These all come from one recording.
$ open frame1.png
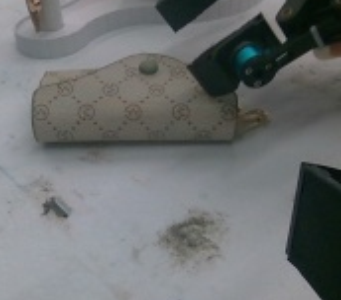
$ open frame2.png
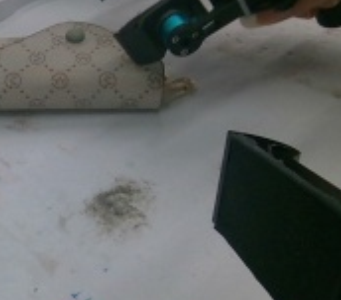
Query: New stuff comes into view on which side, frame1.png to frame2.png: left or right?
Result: Right
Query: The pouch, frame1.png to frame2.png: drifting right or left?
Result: Left
